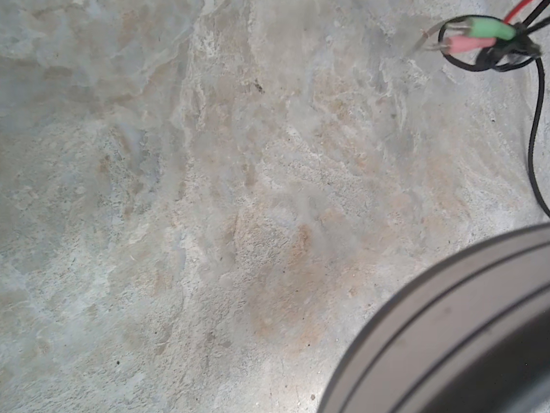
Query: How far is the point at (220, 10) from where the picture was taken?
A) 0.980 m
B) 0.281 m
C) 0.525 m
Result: B
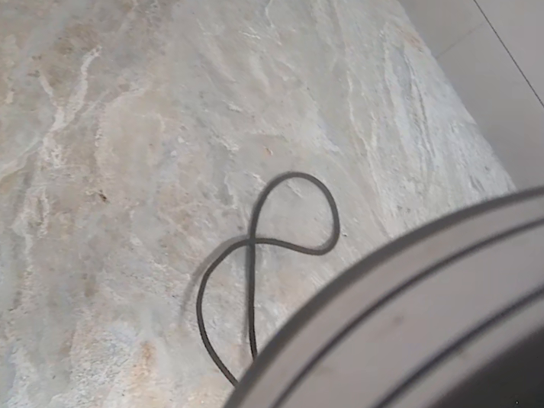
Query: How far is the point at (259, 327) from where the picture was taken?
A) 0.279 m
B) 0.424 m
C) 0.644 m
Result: B
